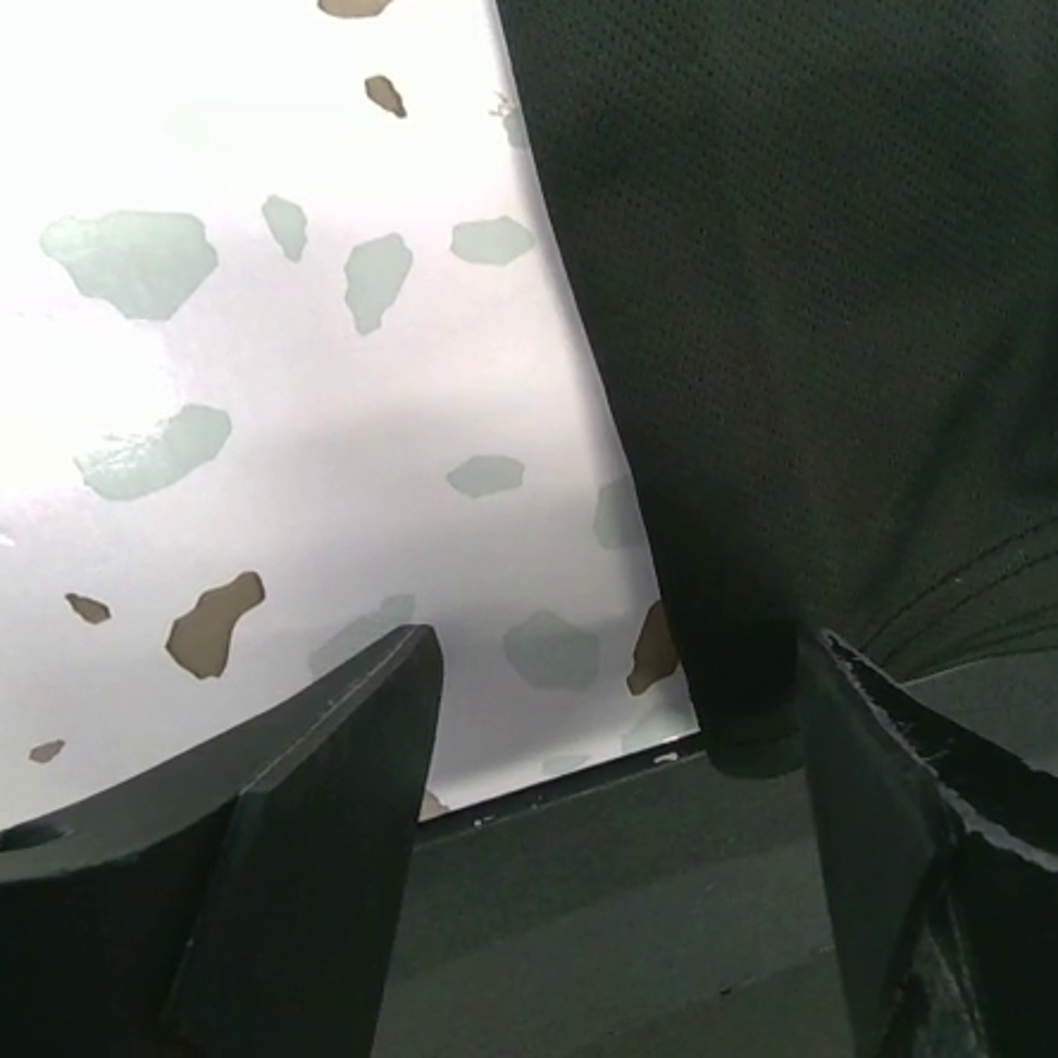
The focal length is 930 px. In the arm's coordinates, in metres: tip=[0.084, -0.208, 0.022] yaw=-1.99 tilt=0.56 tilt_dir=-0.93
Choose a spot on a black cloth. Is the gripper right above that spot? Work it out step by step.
Black cloth: at (987, 237)
Spot straight below the gripper: (595, 610)
Error right in the picture ~ 0.067 m
Error up in the picture ~ 0.061 m
Picture right, in the arm's axes = (cos(yaw), sin(yaw)) = (cos(-1.99), sin(-1.99)) = (-0.407, -0.913)
Picture up, in the arm's axes = (-sin(yaw), cos(yaw)) = (0.913, -0.407)
Move = error right * picture right + error up * picture up = 0.067 * (-0.407, -0.913) + 0.061 * (0.913, -0.407) = (0.028, -0.086) m
Target = tip + move = (0.084, -0.208) + (0.028, -0.086) = (0.112, -0.294) m
Distance to move = sqrt(0.028**2 + (-0.086)**2) = 0.090 m
Lined up (within 0.02 m)? 0.090 >= 0.02, so no
